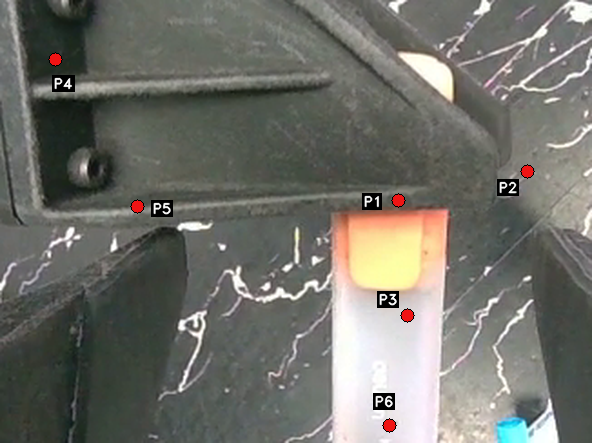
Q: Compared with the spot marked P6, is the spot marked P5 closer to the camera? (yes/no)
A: Yes.
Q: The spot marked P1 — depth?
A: 12.7cm.
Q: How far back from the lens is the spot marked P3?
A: 14.7cm.
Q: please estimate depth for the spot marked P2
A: 31.3cm.
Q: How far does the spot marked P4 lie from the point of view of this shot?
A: 12.5cm.
